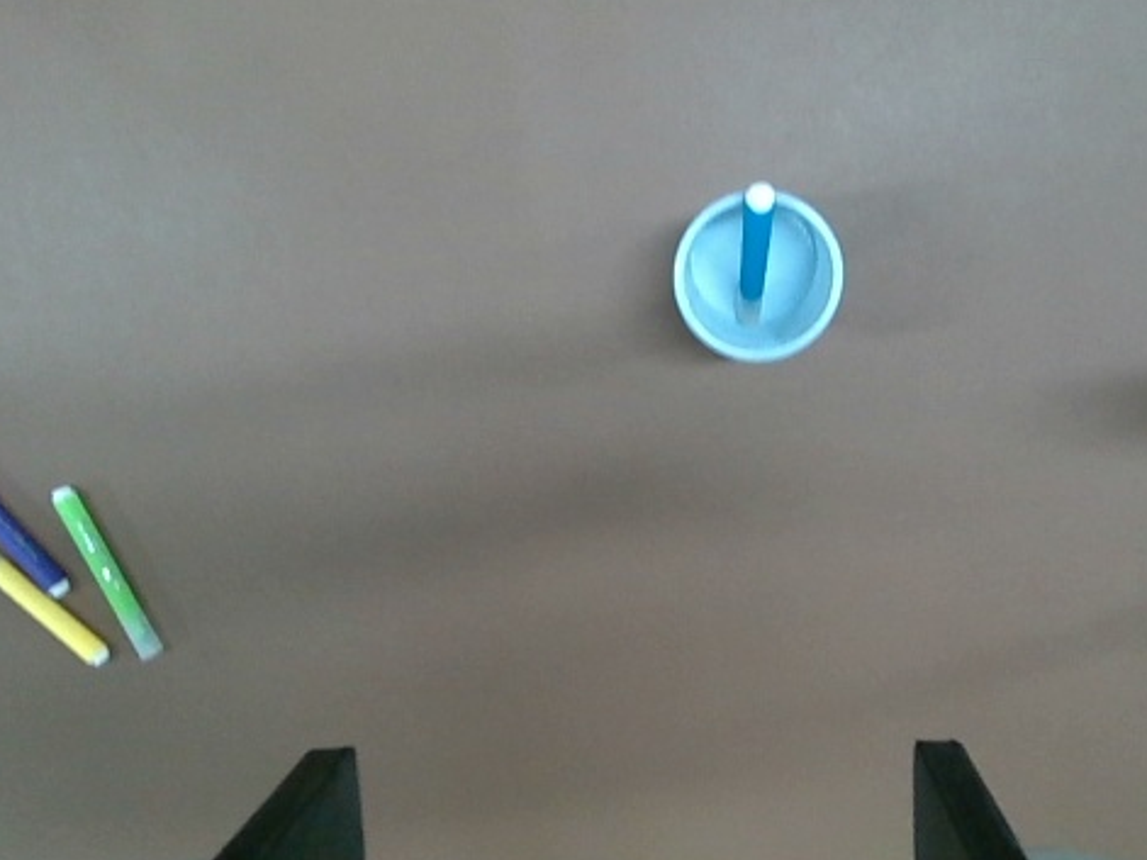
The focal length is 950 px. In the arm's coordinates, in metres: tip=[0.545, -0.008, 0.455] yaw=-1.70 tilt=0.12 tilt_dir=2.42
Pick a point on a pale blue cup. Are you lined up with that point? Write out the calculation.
Pale blue cup: at (700, 308)
Going straight down, the gripper lands at: (724, 359)
Gap right in the picture ≈ -0.012 m
Gap up in the picture ≈ 0.039 m
Picture right, in the arm's axes = (cos(yaw), sin(yaw)) = (cos(-1.70), sin(-1.70)) = (-0.129, -0.992)
Picture up, in the arm's axes = (-sin(yaw), cos(yaw)) = (0.992, -0.129)
Move = gap right × picture right + gap up × picture up = -0.012 × (-0.129, -0.992) + 0.039 × (0.992, -0.129) = (0.040, 0.007) m
Target = tip + move = (0.545, -0.008) + (0.040, 0.007) = (0.585, -0.001) m
Distance to move = √(0.040² + 0.007²) = 0.041 m
Lined up (within 0.02 m)? 0.041 ≥ 0.02, so no
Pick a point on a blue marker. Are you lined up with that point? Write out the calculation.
Blue marker: at (756, 259)
Going straight down, the gripper lands at: (724, 359)
Gap right in the picture ≈ 0.021 m
Gap up in the picture ≈ 0.067 m
Picture right, in the arm's axes = (cos(yaw), sin(yaw)) = (cos(-1.70), sin(-1.70)) = (-0.129, -0.992)
Picture up, in the arm's axes = (-sin(yaw), cos(yaw)) = (0.992, -0.129)
Move = gap right × picture right + gap up × picture up = 0.021 × (-0.129, -0.992) + 0.067 × (0.992, -0.129) = (0.064, -0.029) m
Target = tip + move = (0.545, -0.008) + (0.064, -0.029) = (0.609, -0.037) m
Distance to move = √(0.064² + (-0.029)²) = 0.070 m
Lined up (within 0.02 m)? 0.070 ≥ 0.02, so no
